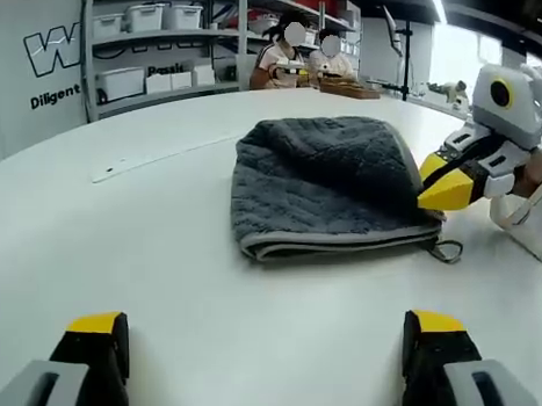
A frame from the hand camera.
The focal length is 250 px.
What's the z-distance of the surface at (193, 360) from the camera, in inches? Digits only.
4.1
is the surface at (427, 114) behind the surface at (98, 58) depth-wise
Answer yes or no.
No
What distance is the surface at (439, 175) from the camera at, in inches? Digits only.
6.5
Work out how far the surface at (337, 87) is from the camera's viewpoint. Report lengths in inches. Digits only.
48.6
